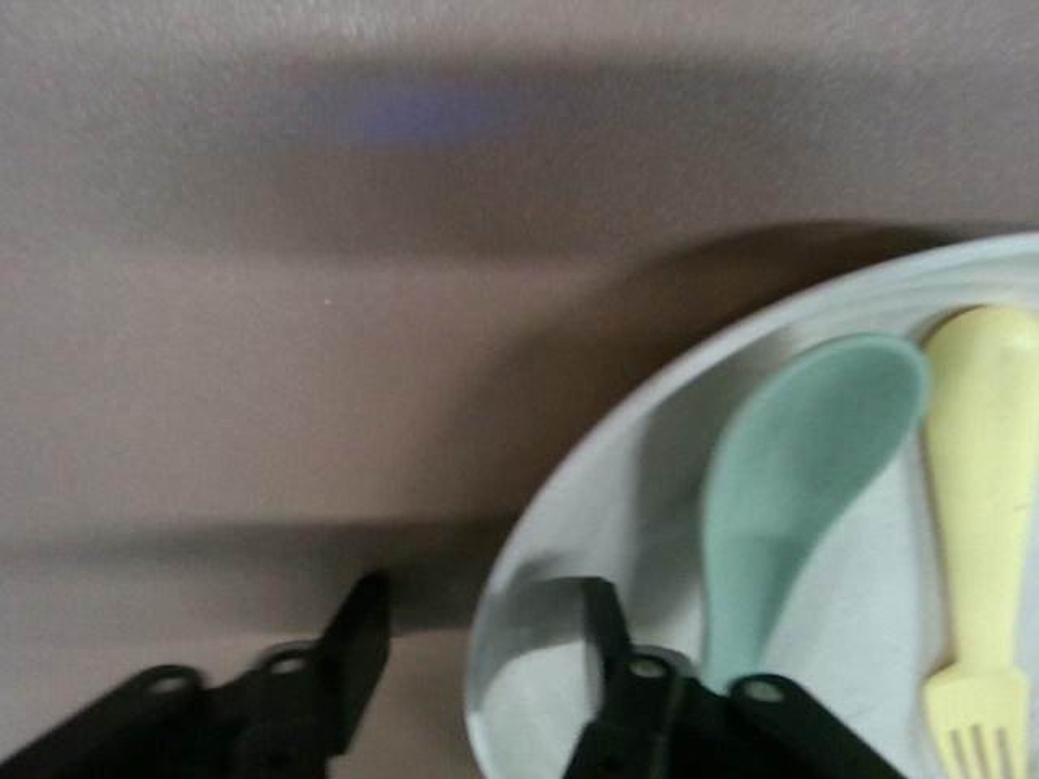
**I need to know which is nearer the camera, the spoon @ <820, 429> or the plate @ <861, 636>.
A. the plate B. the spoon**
B

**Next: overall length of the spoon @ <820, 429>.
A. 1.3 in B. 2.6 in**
B

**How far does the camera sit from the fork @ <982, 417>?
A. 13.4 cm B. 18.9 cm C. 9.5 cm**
A

